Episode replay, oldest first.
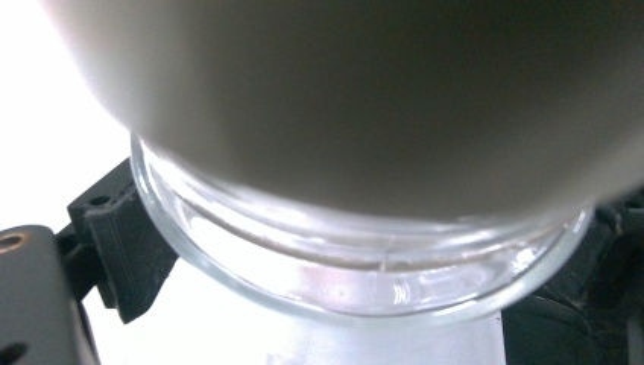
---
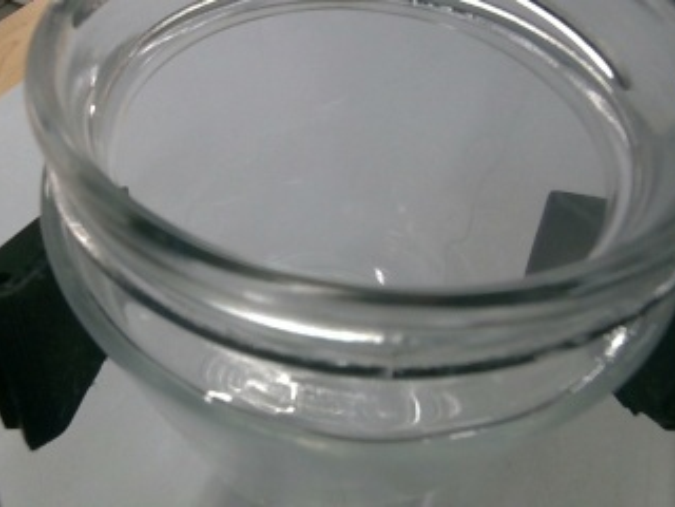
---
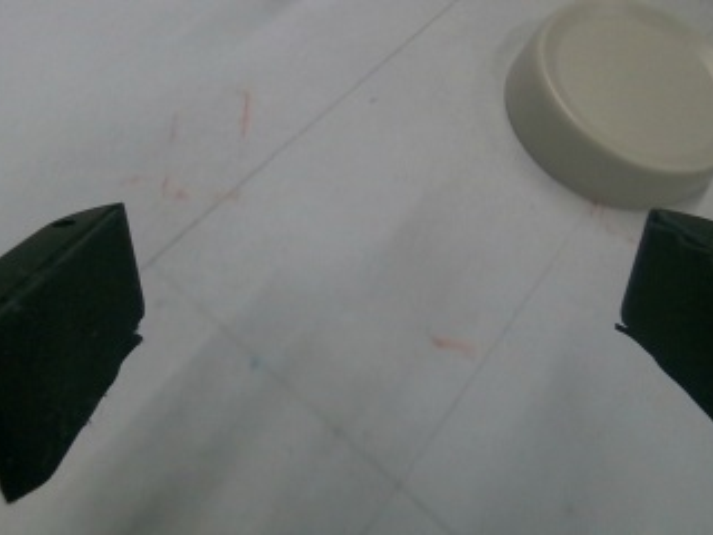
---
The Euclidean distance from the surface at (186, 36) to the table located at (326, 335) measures 4.7 inches.
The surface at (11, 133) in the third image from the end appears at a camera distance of 8.7 inches.
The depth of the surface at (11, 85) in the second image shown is 11.3 inches.
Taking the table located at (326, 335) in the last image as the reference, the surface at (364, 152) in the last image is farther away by 1.0 inches.
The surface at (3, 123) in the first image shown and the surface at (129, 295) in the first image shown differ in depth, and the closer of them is the surface at (129, 295) in the first image shown.
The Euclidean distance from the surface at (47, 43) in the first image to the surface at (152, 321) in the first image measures 9.8 inches.
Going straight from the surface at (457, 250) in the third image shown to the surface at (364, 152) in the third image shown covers 1.8 inches.
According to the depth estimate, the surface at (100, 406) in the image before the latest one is 7.1 inches from the camera.
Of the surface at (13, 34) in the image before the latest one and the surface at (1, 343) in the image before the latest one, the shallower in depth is the surface at (1, 343) in the image before the latest one.
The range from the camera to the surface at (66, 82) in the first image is 9.7 inches.
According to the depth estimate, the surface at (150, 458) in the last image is 4.7 inches from the camera.
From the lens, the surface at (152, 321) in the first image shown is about 6.7 inches away.
